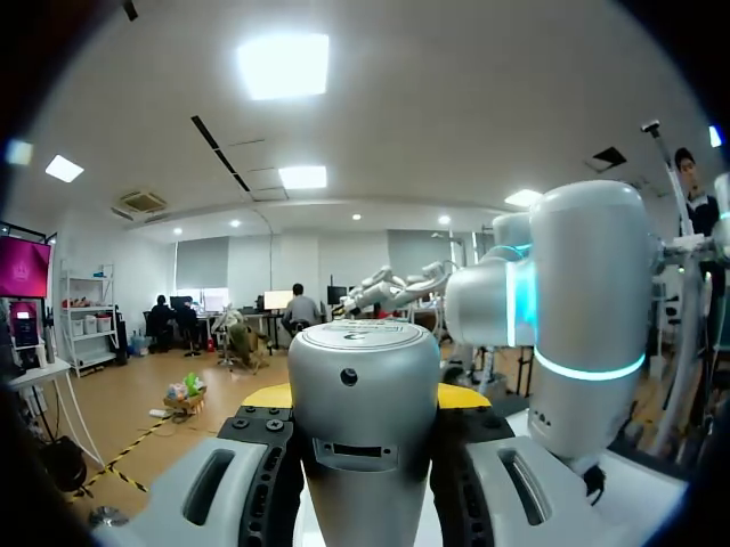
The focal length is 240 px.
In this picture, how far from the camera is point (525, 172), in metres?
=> 2.59 meters
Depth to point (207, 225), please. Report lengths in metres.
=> 3.69 meters
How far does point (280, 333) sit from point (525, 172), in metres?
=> 5.02 meters
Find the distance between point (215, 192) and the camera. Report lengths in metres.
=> 2.77 meters
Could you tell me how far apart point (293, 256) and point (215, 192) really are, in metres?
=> 2.17 meters
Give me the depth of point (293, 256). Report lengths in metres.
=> 4.67 meters
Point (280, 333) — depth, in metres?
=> 4.45 meters
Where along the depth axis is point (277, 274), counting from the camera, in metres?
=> 4.59 meters
